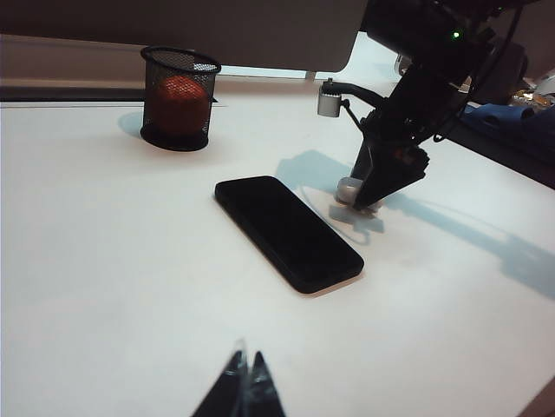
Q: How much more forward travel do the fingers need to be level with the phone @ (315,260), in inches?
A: 8.4 in
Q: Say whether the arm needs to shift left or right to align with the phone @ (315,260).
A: Right
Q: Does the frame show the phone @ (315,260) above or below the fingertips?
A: Above
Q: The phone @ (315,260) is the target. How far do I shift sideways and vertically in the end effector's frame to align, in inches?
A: Right by 1.3 in and down by 4.9 in
